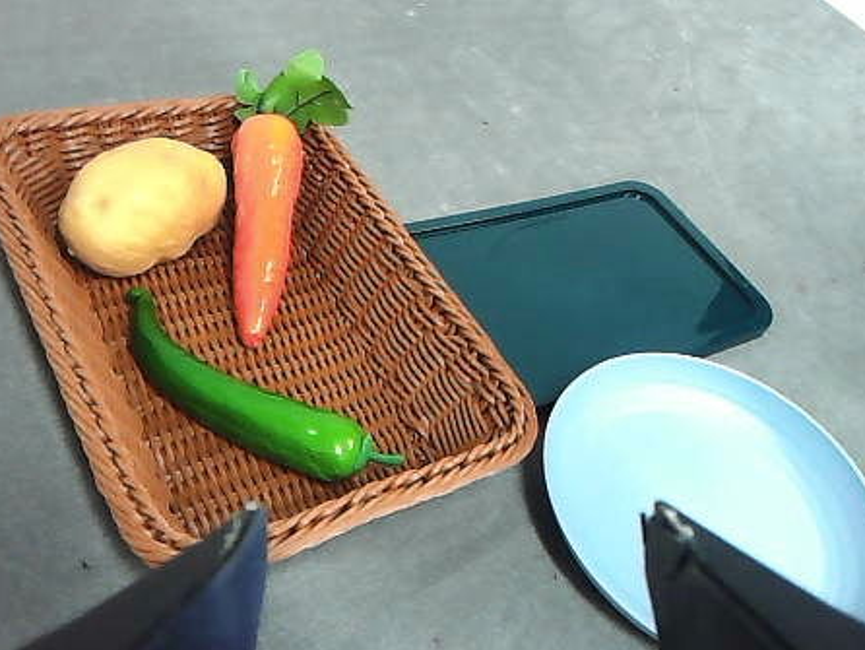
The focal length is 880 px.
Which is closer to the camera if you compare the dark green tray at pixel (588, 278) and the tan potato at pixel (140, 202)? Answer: The tan potato.
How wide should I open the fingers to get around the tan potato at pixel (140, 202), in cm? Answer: 6.3cm.
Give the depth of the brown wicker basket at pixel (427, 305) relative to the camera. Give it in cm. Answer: 45.8cm.
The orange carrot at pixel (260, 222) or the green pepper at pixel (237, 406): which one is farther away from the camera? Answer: The orange carrot.
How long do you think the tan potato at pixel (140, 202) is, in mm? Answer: 90mm.
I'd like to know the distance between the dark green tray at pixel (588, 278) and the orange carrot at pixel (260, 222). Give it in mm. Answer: 228mm.
